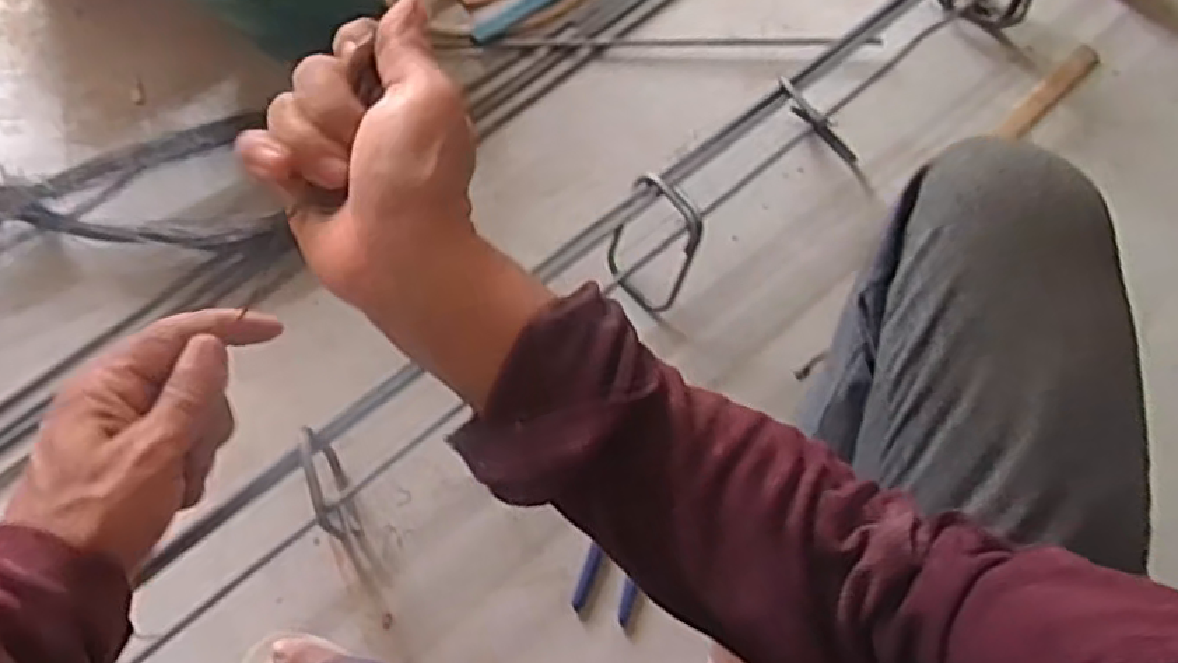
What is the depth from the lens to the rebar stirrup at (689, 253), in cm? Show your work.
Edges: (677, 190), (631, 298)
True size across the line of sight ≈ 11.4 cm
Size in pixels = √((677 - 631)² + (298 - 190)²) = 117 px
Focal length ≈ 880 px
Depth = focal length · true size / size in pixels = 880 · 11.4 / 117 = 85.7 cm
